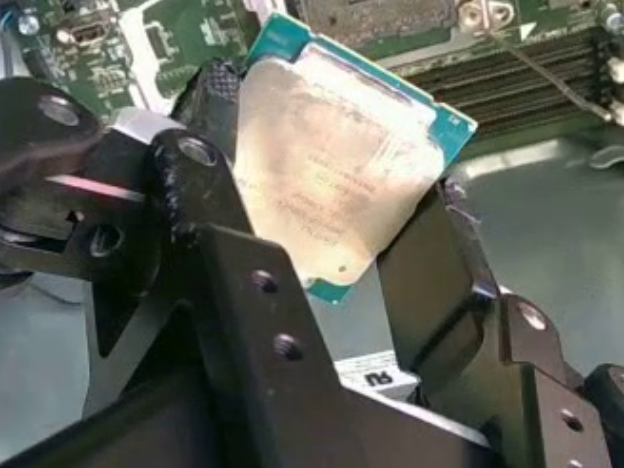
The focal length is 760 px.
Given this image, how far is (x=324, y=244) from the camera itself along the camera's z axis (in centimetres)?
15.5

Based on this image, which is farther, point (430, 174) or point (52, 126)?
point (430, 174)

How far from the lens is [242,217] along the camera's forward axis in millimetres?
102

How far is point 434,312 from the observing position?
0.435 feet

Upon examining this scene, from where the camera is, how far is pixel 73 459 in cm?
6.3

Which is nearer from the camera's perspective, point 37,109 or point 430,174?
point 37,109

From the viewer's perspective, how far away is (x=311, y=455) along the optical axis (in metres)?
0.07

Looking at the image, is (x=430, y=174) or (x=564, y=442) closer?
(x=564, y=442)

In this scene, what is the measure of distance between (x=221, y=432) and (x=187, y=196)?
37 mm

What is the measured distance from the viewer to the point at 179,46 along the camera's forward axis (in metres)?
0.30

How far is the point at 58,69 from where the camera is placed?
1.004ft

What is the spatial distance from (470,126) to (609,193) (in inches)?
7.16

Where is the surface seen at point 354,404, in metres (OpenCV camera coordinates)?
(0.005, 0.019, 0.087)

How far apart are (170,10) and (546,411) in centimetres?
24.1

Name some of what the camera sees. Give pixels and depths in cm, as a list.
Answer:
- cpu (335, 160): 14.4 cm

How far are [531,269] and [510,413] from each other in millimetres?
193

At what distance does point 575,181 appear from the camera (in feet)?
1.03

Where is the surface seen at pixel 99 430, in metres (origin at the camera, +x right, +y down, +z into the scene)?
(-0.019, 0.018, 0.068)
